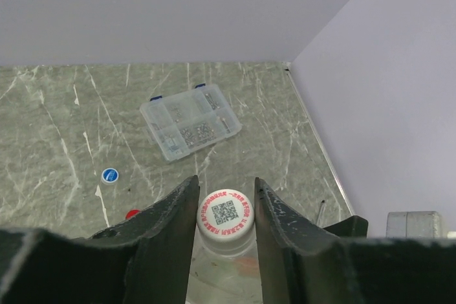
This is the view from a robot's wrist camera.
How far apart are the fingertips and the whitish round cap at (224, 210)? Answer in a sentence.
The gap from the gripper tips to the whitish round cap at (224, 210) is around 0.6 in.
